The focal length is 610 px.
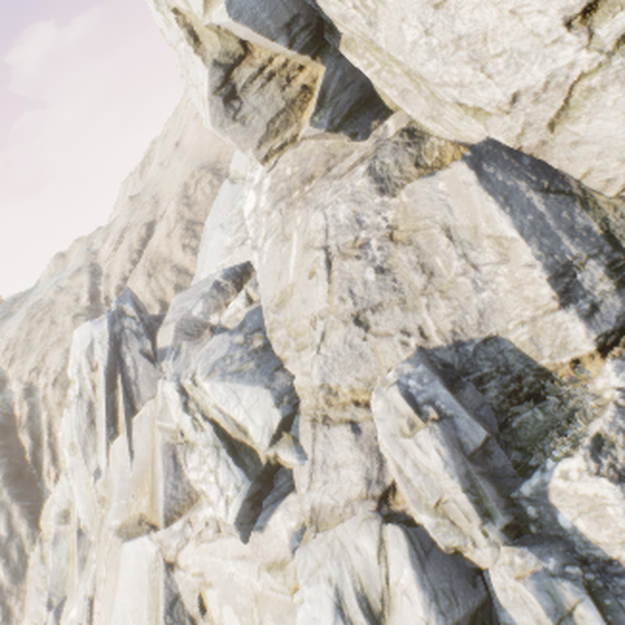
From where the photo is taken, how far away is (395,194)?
16.9 metres

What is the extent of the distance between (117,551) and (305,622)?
29.8 ft

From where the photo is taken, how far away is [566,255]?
45.8ft

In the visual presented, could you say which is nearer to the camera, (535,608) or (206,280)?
(535,608)

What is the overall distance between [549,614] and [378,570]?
12.6 feet

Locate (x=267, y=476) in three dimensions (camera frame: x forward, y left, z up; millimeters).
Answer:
(18462, 1405, -4583)

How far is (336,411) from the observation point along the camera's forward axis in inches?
677

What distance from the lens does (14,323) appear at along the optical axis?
51201 mm

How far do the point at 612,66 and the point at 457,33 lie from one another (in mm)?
3264

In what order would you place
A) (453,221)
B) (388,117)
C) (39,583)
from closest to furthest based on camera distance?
(453,221) < (388,117) < (39,583)

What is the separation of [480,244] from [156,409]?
44.1 feet

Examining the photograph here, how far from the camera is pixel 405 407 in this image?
1439cm

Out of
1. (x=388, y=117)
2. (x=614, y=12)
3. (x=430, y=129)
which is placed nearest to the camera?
(x=614, y=12)

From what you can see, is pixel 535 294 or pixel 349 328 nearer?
pixel 535 294

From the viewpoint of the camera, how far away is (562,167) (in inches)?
565

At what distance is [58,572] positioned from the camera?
85.7ft

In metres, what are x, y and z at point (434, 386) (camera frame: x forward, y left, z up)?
(14.41, -2.63, -1.54)

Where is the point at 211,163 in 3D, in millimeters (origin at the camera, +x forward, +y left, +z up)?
(44029, 7585, 11147)

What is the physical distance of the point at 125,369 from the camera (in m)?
24.2

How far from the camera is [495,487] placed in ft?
46.3

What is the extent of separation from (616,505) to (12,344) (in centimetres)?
4454

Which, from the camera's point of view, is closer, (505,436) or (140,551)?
(505,436)

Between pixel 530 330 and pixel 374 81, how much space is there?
25.3ft
